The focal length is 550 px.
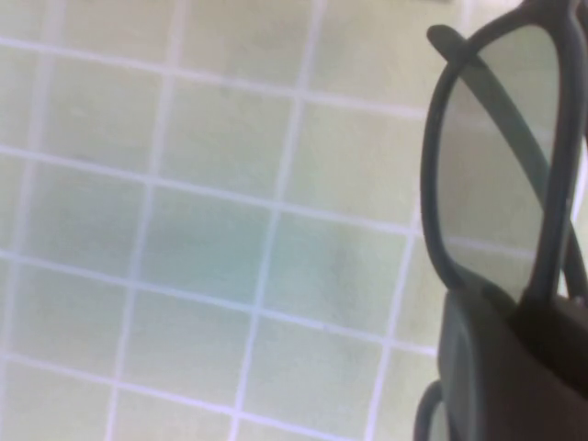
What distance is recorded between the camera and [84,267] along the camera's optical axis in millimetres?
210

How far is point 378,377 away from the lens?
0.635 ft

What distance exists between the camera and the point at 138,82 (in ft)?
0.659

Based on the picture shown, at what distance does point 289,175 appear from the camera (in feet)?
0.635

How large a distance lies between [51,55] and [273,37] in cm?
8.3

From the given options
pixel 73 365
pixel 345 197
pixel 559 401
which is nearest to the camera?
pixel 559 401

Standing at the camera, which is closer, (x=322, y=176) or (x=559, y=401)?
(x=559, y=401)

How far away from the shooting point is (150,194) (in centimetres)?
20.3

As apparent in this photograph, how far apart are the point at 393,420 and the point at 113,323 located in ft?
0.355

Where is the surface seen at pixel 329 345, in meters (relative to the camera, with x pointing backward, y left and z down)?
(-0.196, -0.015, 0.042)

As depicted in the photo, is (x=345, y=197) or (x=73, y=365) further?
(x=73, y=365)

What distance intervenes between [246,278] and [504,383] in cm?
12.8

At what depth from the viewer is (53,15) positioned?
0.670ft

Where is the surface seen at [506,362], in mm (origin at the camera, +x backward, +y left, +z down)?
(-85, -34, 21)

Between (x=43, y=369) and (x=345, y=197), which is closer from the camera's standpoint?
(x=345, y=197)

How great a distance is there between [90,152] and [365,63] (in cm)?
10.5

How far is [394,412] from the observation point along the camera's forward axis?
19.4cm

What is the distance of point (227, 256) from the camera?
7.87 inches

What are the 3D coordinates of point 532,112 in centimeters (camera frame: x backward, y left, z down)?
(-20.0, -8.8, -4.1)

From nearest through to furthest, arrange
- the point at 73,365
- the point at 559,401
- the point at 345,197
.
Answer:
1. the point at 559,401
2. the point at 345,197
3. the point at 73,365

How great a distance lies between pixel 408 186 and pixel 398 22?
2.13 inches

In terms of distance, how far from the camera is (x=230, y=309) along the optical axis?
0.201 m

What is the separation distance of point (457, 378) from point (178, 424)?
5.39 inches
